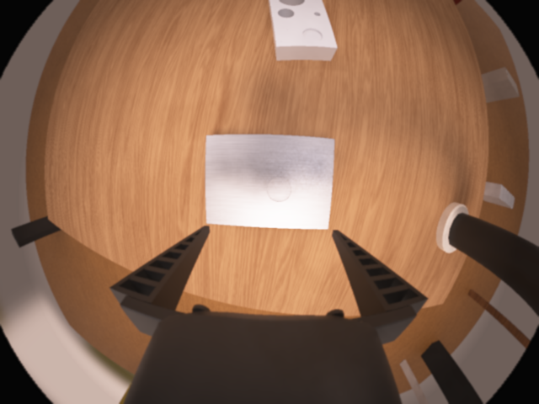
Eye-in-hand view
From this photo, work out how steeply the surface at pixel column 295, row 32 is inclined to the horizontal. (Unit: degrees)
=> 0°.
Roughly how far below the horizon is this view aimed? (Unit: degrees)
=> 79°.
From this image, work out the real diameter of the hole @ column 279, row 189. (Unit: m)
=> 0.03 m.
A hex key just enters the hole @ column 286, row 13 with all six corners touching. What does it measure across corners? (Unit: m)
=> 0.02 m.
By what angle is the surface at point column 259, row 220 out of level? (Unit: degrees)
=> 0°.
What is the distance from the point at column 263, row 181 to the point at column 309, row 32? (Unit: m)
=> 0.20 m.
